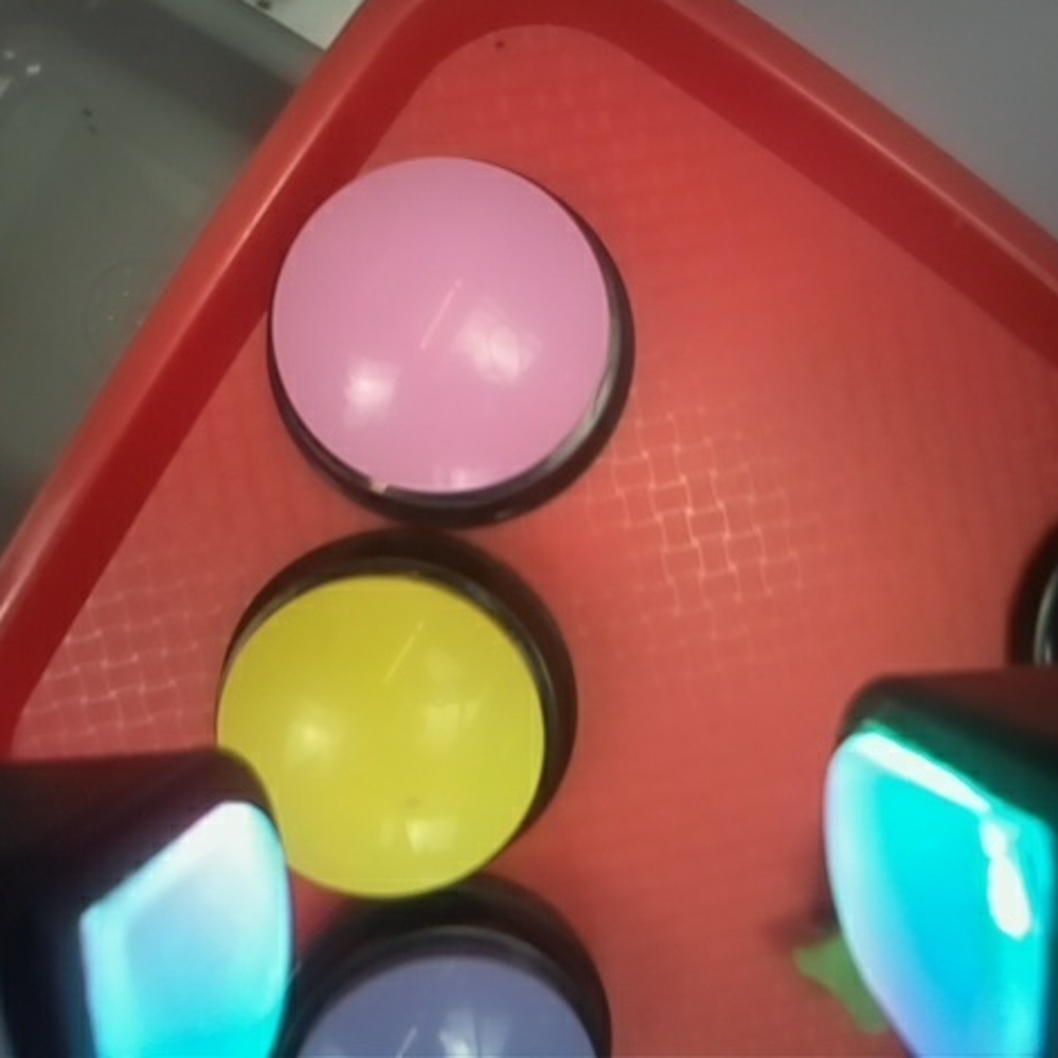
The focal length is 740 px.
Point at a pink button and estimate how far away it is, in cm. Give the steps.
Position in the image: (454, 344)
Endpoints: (275, 306), (628, 366)
Size in the image = sqrt((628 - 275)^2 + (366 - 306)^2) = 358 px
Actual size: about 7.6 cm
Depth = focal length * actual size / size in the image = 740 * 7.6 / 358 = 15.7 cm
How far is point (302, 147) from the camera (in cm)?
16.9
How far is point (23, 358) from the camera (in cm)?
22.7
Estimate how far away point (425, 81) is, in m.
0.183
